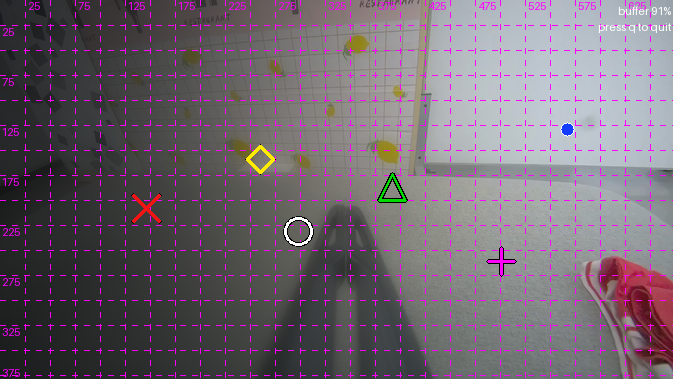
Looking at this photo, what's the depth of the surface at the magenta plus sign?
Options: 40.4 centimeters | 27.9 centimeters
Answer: 27.9 centimeters
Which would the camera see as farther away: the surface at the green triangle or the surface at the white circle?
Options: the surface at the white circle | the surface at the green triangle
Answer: the surface at the green triangle
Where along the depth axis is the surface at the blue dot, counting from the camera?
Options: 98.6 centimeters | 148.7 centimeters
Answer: 98.6 centimeters
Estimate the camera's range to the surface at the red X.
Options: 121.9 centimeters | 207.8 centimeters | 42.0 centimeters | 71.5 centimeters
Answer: 42.0 centimeters
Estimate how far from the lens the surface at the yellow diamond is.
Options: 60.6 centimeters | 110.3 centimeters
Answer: 110.3 centimeters
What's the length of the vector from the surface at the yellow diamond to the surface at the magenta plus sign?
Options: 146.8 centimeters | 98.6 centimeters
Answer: 98.6 centimeters
